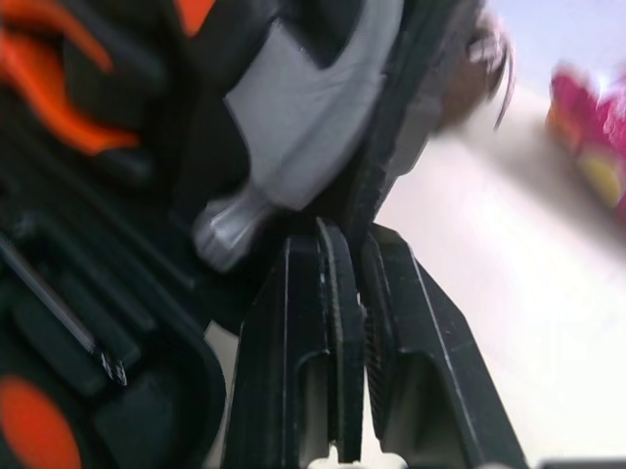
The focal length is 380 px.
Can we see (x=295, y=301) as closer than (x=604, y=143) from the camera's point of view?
Yes

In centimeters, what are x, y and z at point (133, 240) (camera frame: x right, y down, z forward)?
(-5.5, 0.1, 11.5)

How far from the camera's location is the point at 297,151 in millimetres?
82

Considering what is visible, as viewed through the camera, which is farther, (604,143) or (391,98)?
(604,143)

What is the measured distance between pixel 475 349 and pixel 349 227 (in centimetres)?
3.4

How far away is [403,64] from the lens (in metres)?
0.069

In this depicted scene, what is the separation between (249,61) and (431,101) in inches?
1.50

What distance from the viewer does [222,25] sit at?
74 millimetres

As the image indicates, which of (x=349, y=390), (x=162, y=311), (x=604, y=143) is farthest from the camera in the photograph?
(x=604, y=143)

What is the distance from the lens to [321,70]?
0.076 m

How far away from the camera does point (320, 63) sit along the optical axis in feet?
0.248

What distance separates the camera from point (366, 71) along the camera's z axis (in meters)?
0.071

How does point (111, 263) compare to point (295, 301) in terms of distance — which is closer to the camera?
point (295, 301)

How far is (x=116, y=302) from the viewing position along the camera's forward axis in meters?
0.111

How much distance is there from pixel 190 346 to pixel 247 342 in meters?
0.050

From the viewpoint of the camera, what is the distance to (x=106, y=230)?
4.60 inches

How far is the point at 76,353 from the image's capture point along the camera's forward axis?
0.359ft

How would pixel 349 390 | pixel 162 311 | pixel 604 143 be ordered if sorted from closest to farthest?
pixel 349 390, pixel 162 311, pixel 604 143

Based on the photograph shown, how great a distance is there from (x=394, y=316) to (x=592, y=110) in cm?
23.9

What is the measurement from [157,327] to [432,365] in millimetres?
78

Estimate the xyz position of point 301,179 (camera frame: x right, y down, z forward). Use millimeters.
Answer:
(-3, -13, 85)

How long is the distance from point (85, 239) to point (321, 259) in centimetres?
8.3

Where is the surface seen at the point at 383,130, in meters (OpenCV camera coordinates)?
(0.013, -0.020, 0.072)
